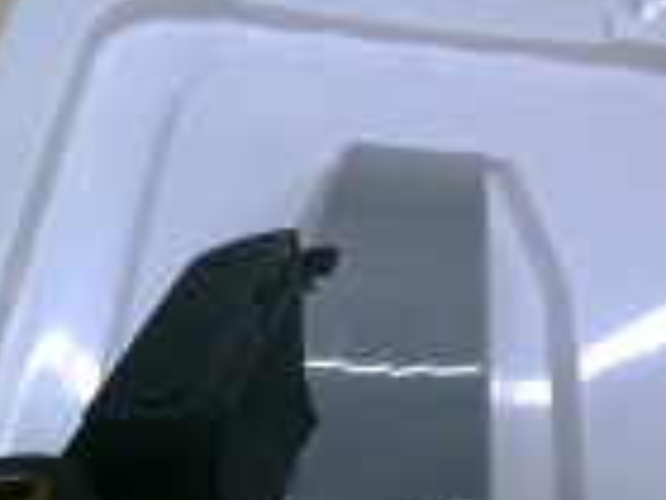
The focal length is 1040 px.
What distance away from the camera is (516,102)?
0.722ft

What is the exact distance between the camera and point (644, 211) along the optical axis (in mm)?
206

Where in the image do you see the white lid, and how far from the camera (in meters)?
(45, 359), 0.182 meters

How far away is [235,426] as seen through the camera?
7.8 cm

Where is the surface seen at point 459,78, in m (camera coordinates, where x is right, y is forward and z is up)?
(0.028, 0.223, 0.037)

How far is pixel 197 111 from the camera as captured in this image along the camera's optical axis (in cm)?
21.4

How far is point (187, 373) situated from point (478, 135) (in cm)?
14.6

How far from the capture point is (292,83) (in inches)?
8.66

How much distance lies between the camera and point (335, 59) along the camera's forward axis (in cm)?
22.4

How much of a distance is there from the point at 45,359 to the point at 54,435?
0.014 metres

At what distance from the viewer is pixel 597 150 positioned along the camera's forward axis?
214 millimetres

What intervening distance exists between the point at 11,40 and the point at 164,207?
48mm

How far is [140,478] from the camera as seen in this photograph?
74mm

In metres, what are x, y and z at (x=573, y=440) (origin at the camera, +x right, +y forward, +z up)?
(0.042, 0.177, -0.033)
